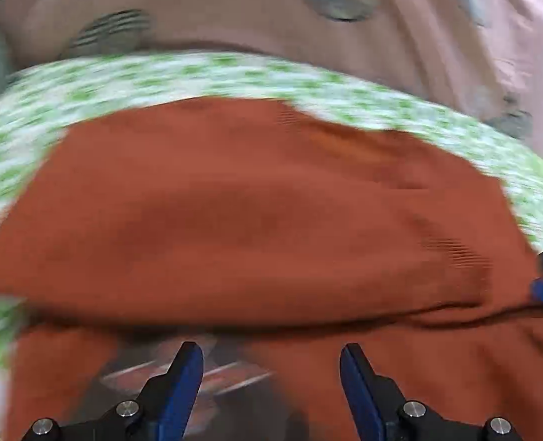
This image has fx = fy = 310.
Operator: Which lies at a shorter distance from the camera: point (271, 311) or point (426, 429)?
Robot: point (426, 429)
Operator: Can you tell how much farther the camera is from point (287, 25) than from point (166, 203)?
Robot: 20.6 cm
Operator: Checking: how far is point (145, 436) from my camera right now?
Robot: 5.9 cm
